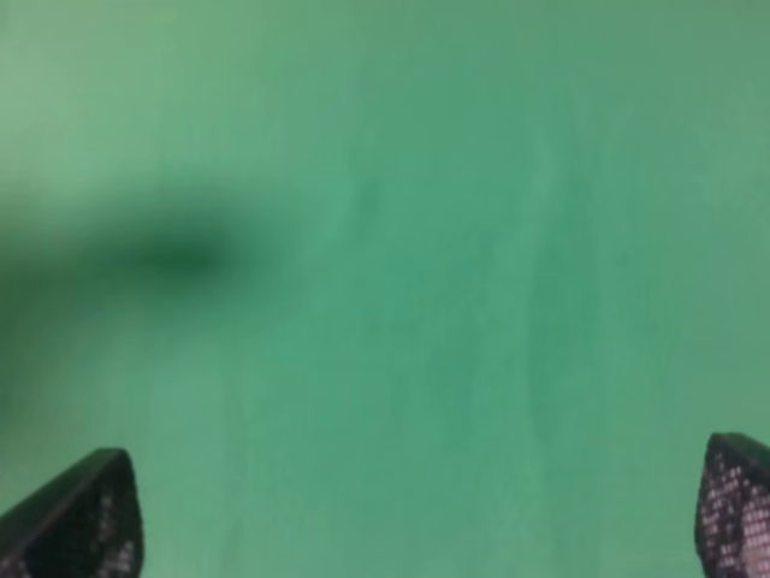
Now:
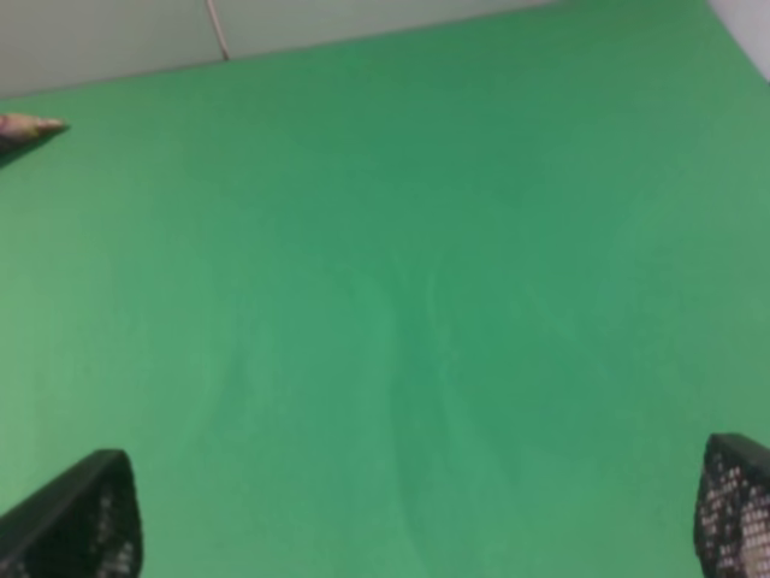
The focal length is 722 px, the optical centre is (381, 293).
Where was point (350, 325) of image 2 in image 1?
[513, 161]
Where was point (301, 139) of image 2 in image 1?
out of view
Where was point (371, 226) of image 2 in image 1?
[560, 41]
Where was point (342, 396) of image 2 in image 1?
[489, 243]
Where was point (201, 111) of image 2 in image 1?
out of view
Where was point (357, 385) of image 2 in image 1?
[509, 235]
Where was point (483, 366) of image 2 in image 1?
[661, 244]
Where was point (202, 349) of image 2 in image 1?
[343, 154]
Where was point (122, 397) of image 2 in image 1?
[252, 189]
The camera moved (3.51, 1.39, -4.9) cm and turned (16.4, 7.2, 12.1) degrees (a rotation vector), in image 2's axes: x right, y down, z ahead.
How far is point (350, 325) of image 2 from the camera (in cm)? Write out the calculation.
In image 1: (513, 161)
Lens distortion: small
Without the rotation = (513, 161) rotated by (-16.4, -7.2, -12.1) degrees = (412, 354)
Shift in x = 412 - 350 = 62 px
Pixels from centre = 412 - 381 = 31 px
Depth = (focal length * move right - pixels from centre * move ahead) / shift = (722 * 3.51 - 31 * (-4.9)) / 62 = (2534.22 - (-151.9)) / 62 = 2686.12 / 62 = 43.3 cm
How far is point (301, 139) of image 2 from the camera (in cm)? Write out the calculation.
In image 1: out of view, so can't triangulate
Depth: about 56.2 cm
